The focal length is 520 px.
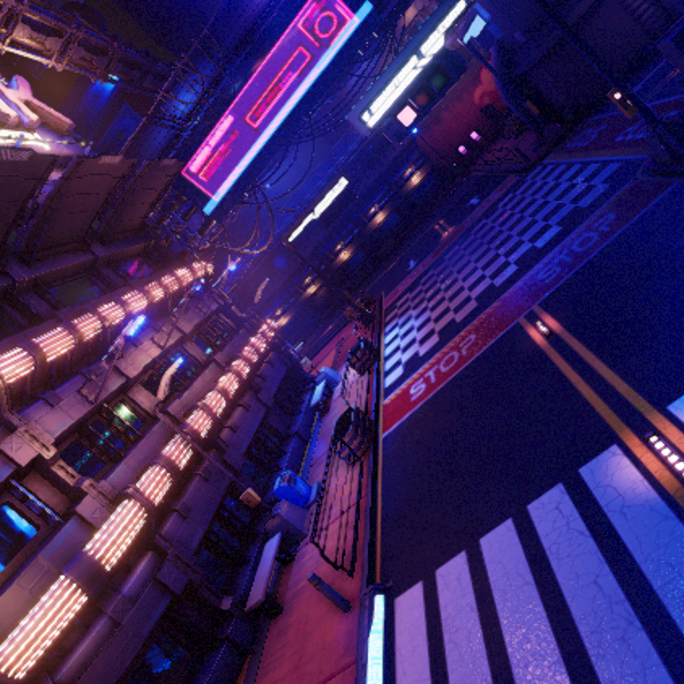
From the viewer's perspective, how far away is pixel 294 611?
1222cm

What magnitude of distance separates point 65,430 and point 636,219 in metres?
15.8

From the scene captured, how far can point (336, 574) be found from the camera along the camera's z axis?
39.3ft

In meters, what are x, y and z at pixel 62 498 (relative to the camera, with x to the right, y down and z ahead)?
(-6.76, 3.77, 11.93)

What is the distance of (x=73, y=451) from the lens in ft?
44.9

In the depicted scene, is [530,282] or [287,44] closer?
[530,282]

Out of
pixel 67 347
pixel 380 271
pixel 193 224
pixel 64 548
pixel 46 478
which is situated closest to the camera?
pixel 64 548

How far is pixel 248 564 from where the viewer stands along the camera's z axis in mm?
14781

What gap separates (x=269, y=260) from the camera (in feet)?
179

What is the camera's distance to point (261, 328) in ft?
85.0

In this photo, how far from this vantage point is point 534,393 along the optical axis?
1164 cm

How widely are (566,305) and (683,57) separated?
5885 mm

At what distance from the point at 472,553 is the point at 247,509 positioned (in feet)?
32.6

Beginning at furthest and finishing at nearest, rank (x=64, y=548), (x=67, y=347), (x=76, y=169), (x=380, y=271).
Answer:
1. (x=380, y=271)
2. (x=76, y=169)
3. (x=67, y=347)
4. (x=64, y=548)

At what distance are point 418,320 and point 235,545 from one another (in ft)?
41.5

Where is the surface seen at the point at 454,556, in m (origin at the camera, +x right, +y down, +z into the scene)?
(1.99, 3.88, 9.59)

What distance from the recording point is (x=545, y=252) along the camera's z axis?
57.4 ft

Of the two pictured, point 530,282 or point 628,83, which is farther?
point 628,83

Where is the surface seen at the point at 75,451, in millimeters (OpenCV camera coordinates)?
(-7394, 3025, 13720)

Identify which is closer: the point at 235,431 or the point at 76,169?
the point at 76,169

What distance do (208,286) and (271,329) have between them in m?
4.03

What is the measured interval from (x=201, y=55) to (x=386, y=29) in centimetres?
989

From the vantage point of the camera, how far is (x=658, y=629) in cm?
603
